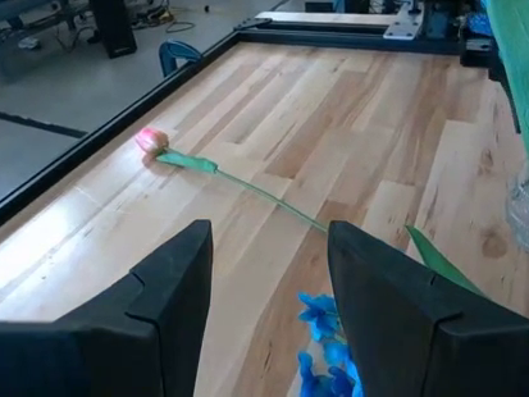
Input: As the wrist camera sees it, which direction, right or left, brings the gripper toward contact with the broad green leaf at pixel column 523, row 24?
Output: Right
Input: Exchanging the broad green leaf with the pink bud, does the broad green leaf travel toward the image's left or right side?
Output: Left
Input: If the gripper's shell got scuffed by the pink bud, which side, right or left in the camera's view, would the scuff most likely be on?
Output: Left
